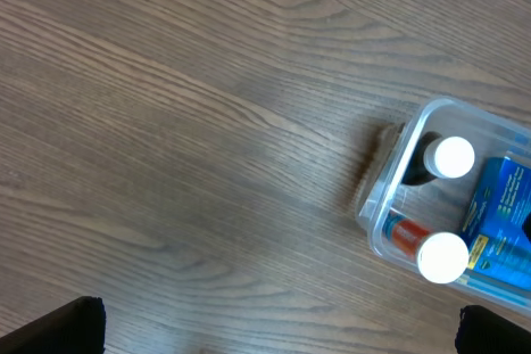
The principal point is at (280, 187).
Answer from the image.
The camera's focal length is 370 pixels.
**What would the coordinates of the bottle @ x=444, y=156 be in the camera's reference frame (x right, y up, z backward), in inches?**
(4.6, 0.9, -10.2)

